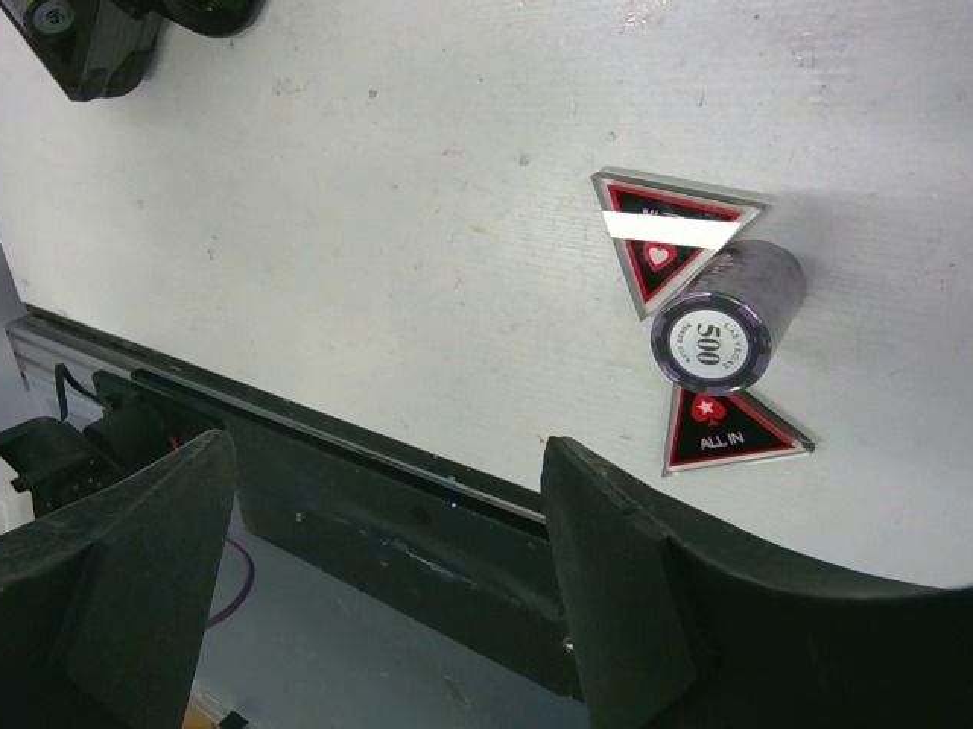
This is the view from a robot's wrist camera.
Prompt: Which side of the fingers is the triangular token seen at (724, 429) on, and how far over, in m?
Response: 0.153 metres to the right

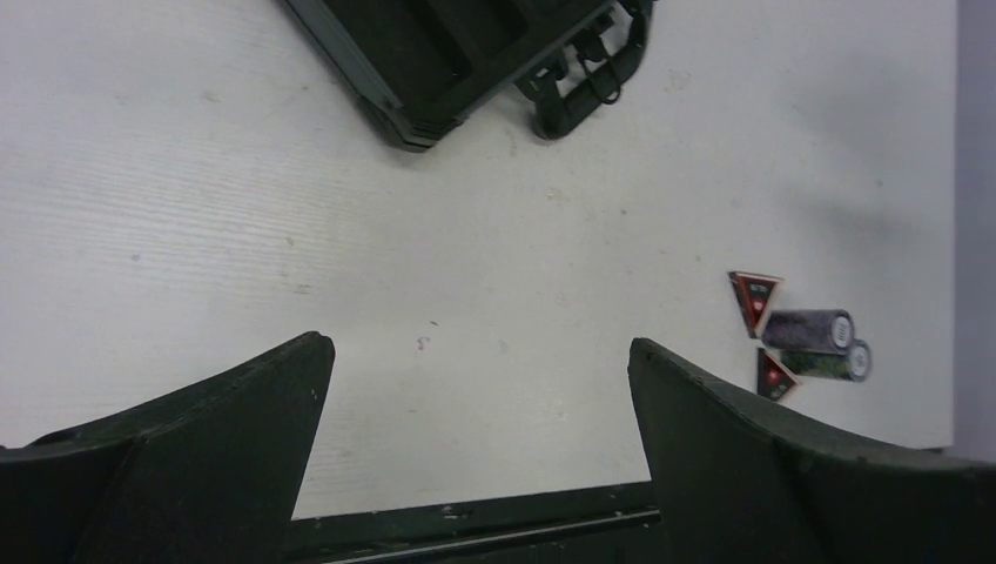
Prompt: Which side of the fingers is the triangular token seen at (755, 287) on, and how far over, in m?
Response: 0.252 metres to the right

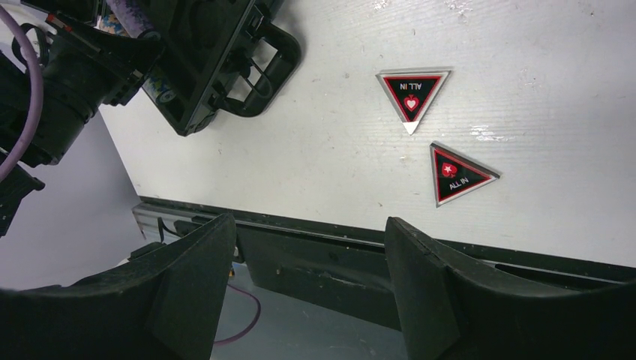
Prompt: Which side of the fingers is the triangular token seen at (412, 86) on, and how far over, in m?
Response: 0.096 metres to the right

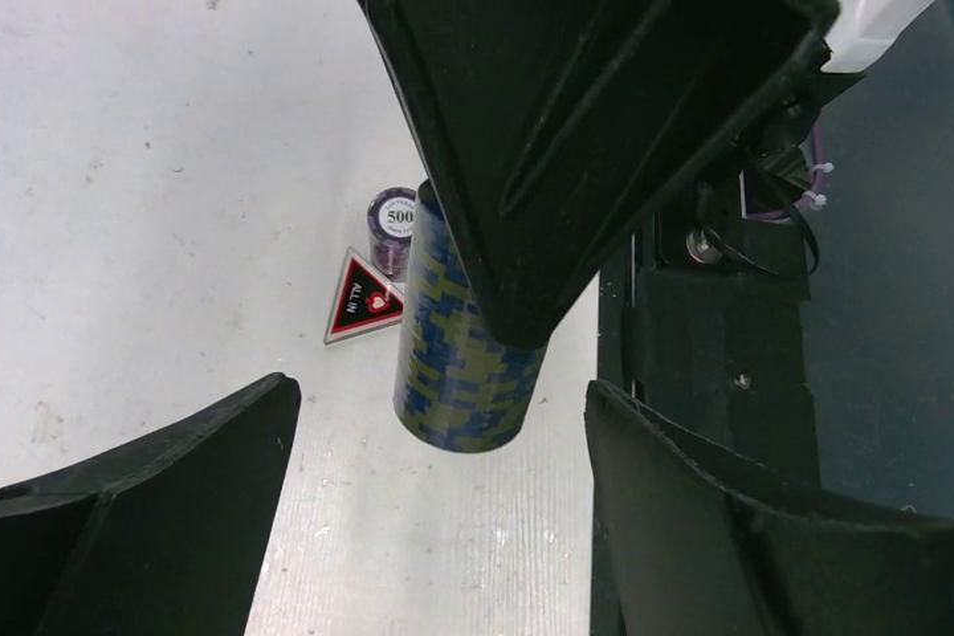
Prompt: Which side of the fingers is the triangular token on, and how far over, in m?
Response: 0.058 metres to the left

